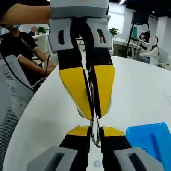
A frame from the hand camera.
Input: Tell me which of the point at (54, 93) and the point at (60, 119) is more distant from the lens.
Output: The point at (54, 93)
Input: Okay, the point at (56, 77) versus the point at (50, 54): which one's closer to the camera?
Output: The point at (50, 54)
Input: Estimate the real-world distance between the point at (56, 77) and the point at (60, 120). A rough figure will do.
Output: 21 cm
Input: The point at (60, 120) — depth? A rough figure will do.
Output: 22 cm
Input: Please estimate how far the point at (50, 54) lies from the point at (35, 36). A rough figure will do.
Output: 346 cm
